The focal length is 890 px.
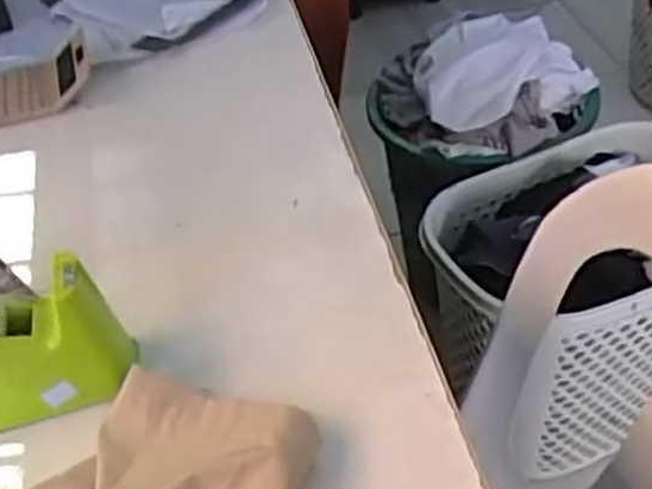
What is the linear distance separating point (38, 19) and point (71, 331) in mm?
587

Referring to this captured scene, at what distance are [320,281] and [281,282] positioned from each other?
1.31 inches

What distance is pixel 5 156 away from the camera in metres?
0.90

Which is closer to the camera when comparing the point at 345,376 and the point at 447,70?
the point at 345,376

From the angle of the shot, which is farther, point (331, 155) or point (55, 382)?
point (331, 155)

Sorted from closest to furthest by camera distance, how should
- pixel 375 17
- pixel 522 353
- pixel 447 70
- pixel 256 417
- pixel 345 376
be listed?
pixel 256 417 → pixel 345 376 → pixel 522 353 → pixel 447 70 → pixel 375 17

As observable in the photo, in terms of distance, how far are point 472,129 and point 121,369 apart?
770mm

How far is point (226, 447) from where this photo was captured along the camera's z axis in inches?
23.15

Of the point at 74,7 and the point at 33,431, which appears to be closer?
the point at 33,431

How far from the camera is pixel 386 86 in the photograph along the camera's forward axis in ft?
4.45

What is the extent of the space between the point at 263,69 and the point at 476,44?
46.6cm

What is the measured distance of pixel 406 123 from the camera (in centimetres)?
134.0

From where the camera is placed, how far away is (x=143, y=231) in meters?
0.80

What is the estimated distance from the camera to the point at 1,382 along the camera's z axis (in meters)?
0.62

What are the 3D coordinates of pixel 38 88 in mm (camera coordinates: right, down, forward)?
(-311, -169, 974)

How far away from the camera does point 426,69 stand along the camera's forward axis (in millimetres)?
1333

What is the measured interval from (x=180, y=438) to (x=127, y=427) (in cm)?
4.0

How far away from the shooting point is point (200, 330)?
693 mm

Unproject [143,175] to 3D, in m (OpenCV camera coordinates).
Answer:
(-0.175, -0.066, 0.858)

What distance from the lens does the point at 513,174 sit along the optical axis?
48.87 inches

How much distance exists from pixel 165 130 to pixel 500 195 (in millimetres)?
538

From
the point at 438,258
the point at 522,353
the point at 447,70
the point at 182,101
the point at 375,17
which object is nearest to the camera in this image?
the point at 522,353

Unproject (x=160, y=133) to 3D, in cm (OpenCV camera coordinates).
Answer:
(-16.7, -11.1, 90.2)
